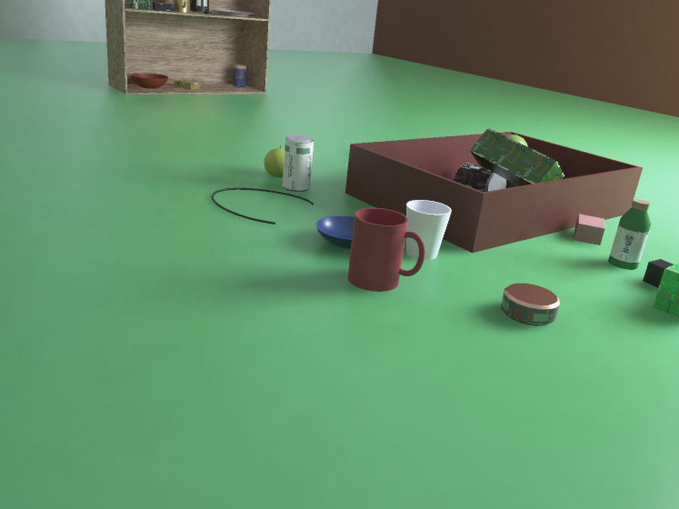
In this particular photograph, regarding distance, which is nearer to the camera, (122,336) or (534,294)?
(122,336)

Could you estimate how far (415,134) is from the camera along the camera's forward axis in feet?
7.322

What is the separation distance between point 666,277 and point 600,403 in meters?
0.365

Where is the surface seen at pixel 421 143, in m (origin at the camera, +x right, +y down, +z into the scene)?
(0.208, -0.282, 1.559)

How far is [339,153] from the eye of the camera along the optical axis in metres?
1.844

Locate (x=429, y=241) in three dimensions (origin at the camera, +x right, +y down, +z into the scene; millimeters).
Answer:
(163, -24, 1116)

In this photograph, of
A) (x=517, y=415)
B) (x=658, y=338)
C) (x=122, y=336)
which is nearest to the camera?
(x=517, y=415)

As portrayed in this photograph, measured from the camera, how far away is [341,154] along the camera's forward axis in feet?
6.023

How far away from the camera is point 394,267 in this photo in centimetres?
98.6

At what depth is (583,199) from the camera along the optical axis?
1.379 metres

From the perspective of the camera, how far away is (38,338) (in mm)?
772

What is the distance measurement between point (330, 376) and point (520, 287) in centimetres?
38.3

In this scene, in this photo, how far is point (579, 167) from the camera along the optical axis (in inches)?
63.95

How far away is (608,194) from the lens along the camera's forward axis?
1445 millimetres

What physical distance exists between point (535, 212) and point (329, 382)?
28.32 inches

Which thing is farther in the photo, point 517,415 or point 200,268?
point 200,268

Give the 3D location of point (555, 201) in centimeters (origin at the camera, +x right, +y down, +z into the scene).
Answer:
(46.1, -11.3, 131.1)

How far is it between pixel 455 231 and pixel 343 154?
0.697 m

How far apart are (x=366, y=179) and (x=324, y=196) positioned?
109mm

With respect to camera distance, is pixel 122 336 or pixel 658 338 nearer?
pixel 122 336

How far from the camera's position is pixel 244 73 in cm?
279.0

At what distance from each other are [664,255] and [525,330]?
21.80 inches

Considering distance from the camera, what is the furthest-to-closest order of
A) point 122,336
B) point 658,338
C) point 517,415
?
1. point 658,338
2. point 122,336
3. point 517,415
